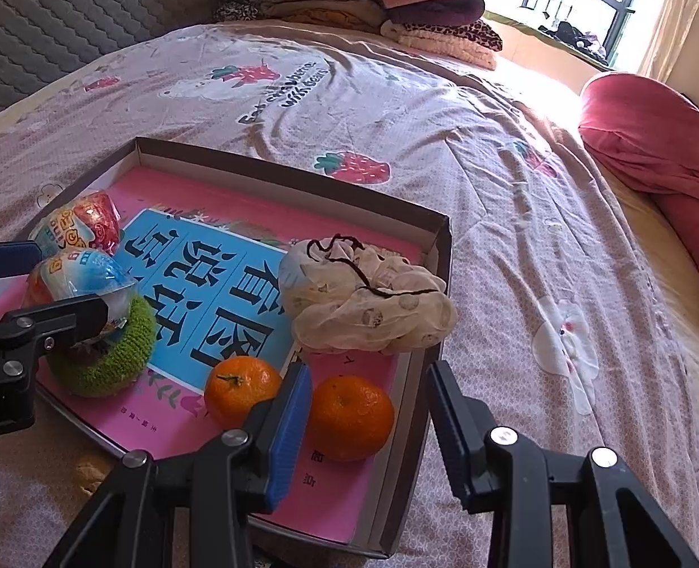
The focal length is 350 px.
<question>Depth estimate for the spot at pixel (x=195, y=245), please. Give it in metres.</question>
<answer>about 0.23 m</answer>
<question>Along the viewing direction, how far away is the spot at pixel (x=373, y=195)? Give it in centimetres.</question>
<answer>about 25 cm</answer>
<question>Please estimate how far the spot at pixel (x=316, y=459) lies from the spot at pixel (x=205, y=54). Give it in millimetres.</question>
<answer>about 668 mm</answer>
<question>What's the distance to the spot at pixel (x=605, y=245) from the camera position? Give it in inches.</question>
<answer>about 12 in</answer>
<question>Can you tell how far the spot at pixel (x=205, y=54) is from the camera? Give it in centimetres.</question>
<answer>about 50 cm</answer>
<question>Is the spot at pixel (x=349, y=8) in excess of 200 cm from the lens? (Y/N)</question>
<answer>N</answer>
